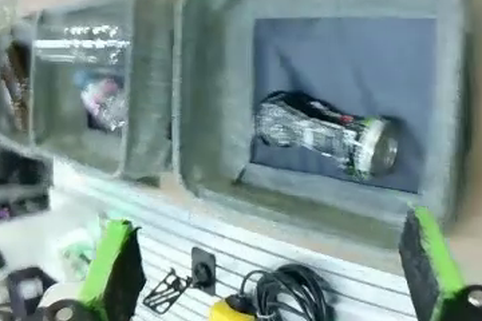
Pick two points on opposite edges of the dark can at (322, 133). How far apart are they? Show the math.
Real span ≈ 14.3 cm
Endpoints: (256, 114), (396, 155)
Span in the image = sqrt((396 - 256)^2 + (155 - 114)^2) = 146 px
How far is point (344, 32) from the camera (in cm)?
45.8
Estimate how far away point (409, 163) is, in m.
0.43
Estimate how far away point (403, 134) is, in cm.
43.0
